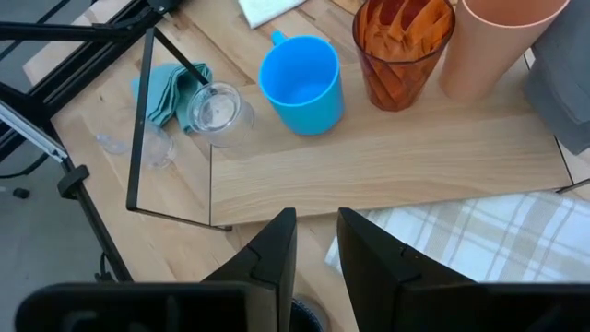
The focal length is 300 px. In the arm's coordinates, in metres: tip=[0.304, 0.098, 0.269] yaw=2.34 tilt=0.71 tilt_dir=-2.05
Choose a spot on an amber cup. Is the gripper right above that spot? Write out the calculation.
Amber cup: pixel (401, 51)
Spot straight below the gripper: (360, 249)
Gap right in the image ≈ 0.063 m
Gap up in the image ≈ 0.222 m
Image right, in the arm's axes = (cos(yaw), sin(yaw)) = (cos(2.34), sin(2.34)) = (-0.696, 0.718)
Image up, in the arm's axes = (-sin(yaw), cos(yaw)) = (-0.718, -0.696)
Move = gap right * image right + gap up * image up = 0.063 * (-0.696, 0.718) + 0.222 * (-0.718, -0.696) = (-0.203, -0.109) m
New position = tip + move = (0.304, 0.098) + (-0.203, -0.109) = (0.101, -0.011) m
Length of the move = sqrt((-0.203)^2 + (-0.109)^2) = 0.230 m
Lined up (within 0.02 m)? 0.230 >= 0.02, so no
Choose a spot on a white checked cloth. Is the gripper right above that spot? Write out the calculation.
White checked cloth: pixel (479, 249)
Spot straight below the gripper: (360, 249)
Gap right in the image ≈ 0.127 m
Gap up in the image ≈ 0.000 m
Image right, in the arm's axes = (cos(yaw), sin(yaw)) = (cos(2.34), sin(2.34)) = (-0.696, 0.718)
Image up, in the arm's axes = (-sin(yaw), cos(yaw)) = (-0.718, -0.696)
Move = gap right * image right + gap up * image up = 0.127 * (-0.696, 0.718) + 0.000 * (-0.718, -0.696) = (-0.088, 0.091) m
New position = tip + move = (0.304, 0.098) + (-0.088, 0.091) = (0.216, 0.189) m
Length of the move = sqrt((-0.088)^2 + 0.091^2) = 0.127 m
Lined up (within 0.02 m)? 0.127 >= 0.02, so no
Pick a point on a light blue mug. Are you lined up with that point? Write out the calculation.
Light blue mug: pixel (300, 83)
Spot straight below the gripper: (360, 249)
Gap right in the image ≈ -0.063 m
Gap up in the image ≈ 0.205 m
Image right, in the arm's axes = (cos(yaw), sin(yaw)) = (cos(2.34), sin(2.34)) = (-0.696, 0.718)
Image up, in the arm's axes = (-sin(yaw), cos(yaw)) = (-0.718, -0.696)
Move = gap right * image right + gap up * image up = -0.063 * (-0.696, 0.718) + 0.205 * (-0.718, -0.696) = (-0.103, -0.188) m
New position = tip + move = (0.304, 0.098) + (-0.103, -0.188) = (0.201, -0.090) m
Length of the move = sqrt((-0.103)^2 + (-0.188)^2) = 0.214 m
Lined up (within 0.02 m)? 0.214 >= 0.02, so no
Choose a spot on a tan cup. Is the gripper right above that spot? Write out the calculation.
Tan cup: pixel (493, 46)
Spot straight below the gripper: (360, 249)
Gap right in the image ≈ 0.129 m
Gap up in the image ≈ 0.163 m
Image right, in the arm's axes = (cos(yaw), sin(yaw)) = (cos(2.34), sin(2.34)) = (-0.696, 0.718)
Image up, in the arm's axes = (-sin(yaw), cos(yaw)) = (-0.718, -0.696)
Move = gap right * image right + gap up * image up = 0.129 * (-0.696, 0.718) + 0.163 * (-0.718, -0.696) = (-0.207, -0.021) m
New position = tip + move = (0.304, 0.098) + (-0.207, -0.021) = (0.097, 0.077) m
Length of the move = sqrt((-0.207)^2 + (-0.021)^2) = 0.208 m
Lined up (within 0.02 m)? 0.208 >= 0.02, so no
